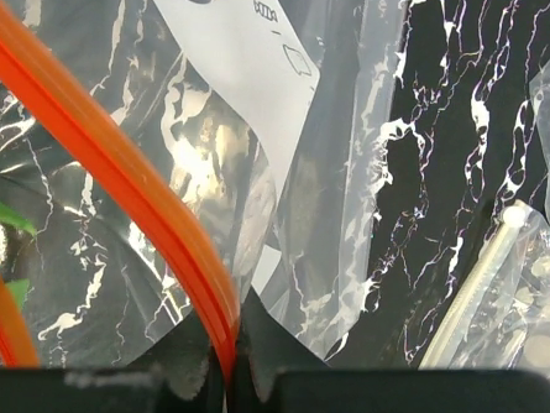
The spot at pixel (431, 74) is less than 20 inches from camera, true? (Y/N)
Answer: Y
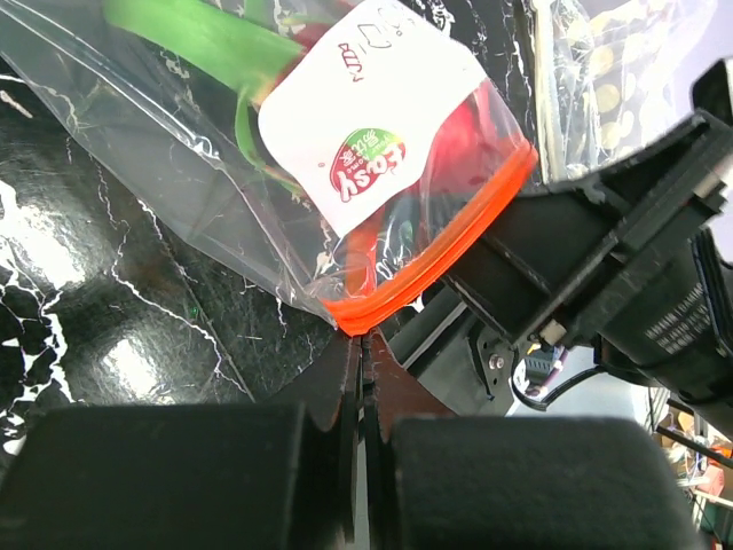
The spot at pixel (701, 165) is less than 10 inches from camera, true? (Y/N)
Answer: Y
